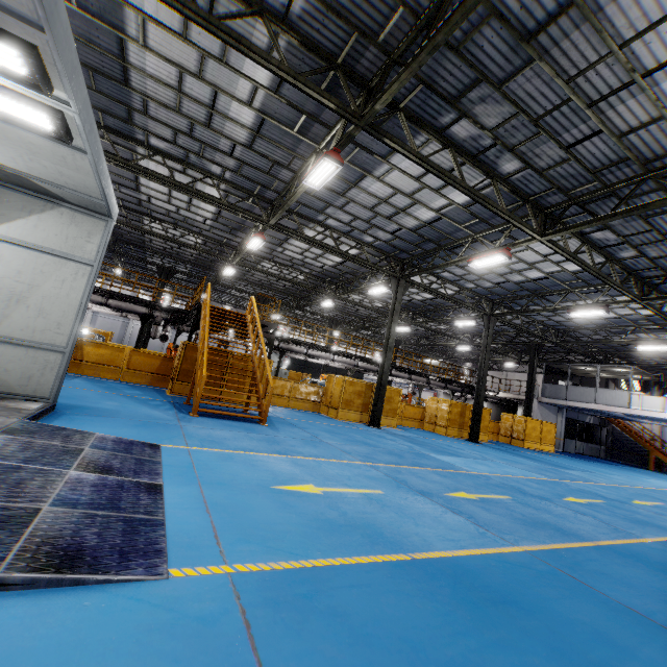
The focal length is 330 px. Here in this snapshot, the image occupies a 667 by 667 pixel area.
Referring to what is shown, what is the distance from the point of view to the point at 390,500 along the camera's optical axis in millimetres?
5512

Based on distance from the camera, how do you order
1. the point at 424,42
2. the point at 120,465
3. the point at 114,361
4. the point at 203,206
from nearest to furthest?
1. the point at 120,465
2. the point at 424,42
3. the point at 114,361
4. the point at 203,206

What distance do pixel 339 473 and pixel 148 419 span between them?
4.78 meters

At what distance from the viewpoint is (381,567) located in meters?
3.32

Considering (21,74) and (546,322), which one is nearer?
(21,74)

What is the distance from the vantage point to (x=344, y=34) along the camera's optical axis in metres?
7.35

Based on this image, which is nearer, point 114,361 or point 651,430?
point 114,361

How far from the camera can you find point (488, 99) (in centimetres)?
816

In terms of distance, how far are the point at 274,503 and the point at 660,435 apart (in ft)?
132

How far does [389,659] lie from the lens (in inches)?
85.7

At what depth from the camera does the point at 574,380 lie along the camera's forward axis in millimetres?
37156

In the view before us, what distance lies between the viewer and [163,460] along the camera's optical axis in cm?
521

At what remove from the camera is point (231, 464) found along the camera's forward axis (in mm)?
5734

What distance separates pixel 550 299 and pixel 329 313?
21.1m

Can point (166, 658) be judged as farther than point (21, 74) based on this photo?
No

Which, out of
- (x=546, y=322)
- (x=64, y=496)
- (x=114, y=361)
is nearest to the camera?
(x=64, y=496)

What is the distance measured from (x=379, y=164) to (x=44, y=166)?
355 inches

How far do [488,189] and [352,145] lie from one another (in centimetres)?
484

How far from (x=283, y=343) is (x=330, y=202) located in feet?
32.8

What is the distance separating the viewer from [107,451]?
4832 millimetres

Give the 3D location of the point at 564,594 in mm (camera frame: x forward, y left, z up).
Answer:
(3531, -2444, -2764)

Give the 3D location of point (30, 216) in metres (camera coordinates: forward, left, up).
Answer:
(6.63, 6.02, 2.33)

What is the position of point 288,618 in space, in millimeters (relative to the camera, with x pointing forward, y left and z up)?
(2357, 320, -2015)
